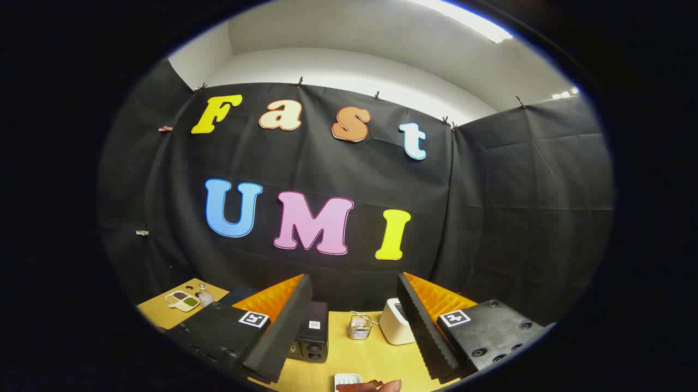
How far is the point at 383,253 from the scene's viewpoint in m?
0.84

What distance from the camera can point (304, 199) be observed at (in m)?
0.80

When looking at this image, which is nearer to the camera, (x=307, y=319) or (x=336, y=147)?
(x=307, y=319)

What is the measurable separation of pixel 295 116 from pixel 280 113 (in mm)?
95

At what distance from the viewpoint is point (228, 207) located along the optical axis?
72.8 centimetres

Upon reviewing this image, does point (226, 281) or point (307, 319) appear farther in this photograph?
point (226, 281)

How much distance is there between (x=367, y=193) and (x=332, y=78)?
0.95m

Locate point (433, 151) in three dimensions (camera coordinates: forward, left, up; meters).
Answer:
(0.954, -0.470, 0.359)

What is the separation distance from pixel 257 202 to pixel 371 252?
613 millimetres

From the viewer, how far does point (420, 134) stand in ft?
3.10

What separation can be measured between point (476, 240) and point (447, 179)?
44.3 cm

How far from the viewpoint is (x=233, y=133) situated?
2.436 ft

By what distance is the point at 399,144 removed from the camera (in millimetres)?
915

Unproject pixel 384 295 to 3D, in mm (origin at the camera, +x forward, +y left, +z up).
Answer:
(825, -161, -567)

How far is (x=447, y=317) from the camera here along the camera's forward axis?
0.06 m

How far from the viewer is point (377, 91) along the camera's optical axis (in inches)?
38.24

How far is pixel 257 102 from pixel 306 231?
91.0 cm

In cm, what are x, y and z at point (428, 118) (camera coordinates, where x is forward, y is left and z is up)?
(98.2, -49.1, 64.5)

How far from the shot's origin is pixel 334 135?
2.781 feet

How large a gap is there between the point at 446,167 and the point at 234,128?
4.176ft

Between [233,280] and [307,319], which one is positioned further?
[233,280]
